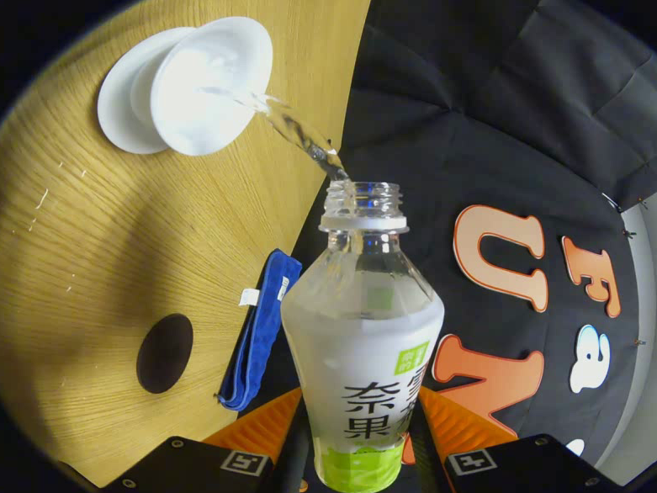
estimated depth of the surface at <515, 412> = 16 inches.
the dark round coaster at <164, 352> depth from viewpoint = 8 inches.
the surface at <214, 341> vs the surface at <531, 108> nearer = The surface at <214, 341>.
